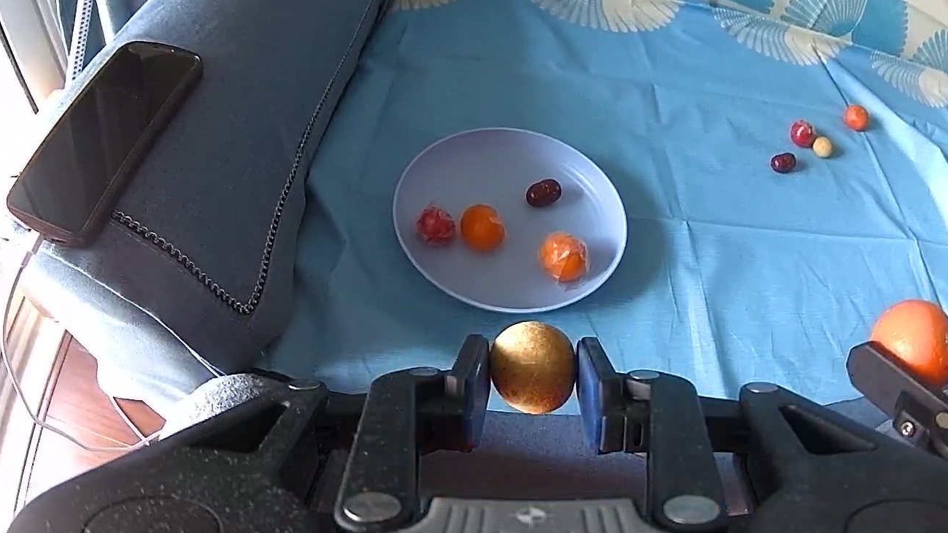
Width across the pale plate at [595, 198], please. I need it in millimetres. 198
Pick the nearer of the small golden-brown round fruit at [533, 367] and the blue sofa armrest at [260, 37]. small golden-brown round fruit
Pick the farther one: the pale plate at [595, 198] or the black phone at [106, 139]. pale plate
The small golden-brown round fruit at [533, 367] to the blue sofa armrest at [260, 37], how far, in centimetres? 38.4
